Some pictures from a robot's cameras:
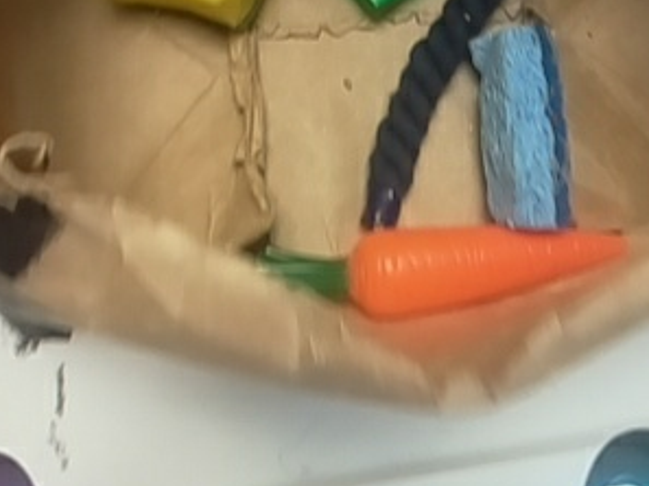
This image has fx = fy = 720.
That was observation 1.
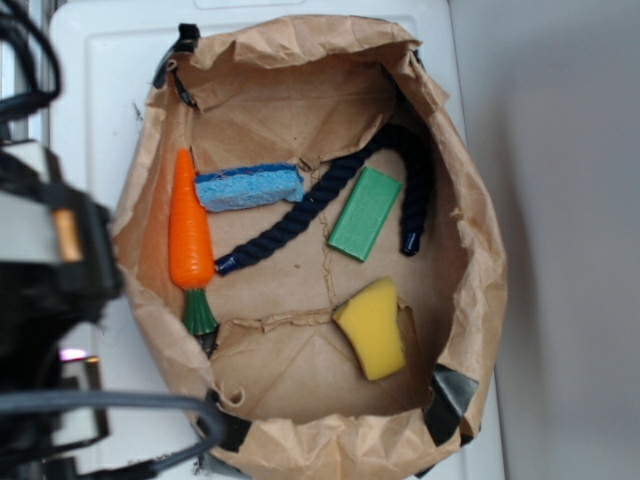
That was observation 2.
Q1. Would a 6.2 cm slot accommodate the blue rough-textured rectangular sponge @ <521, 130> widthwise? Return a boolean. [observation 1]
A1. True

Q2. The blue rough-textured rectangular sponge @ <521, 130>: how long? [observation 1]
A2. 6.7 cm

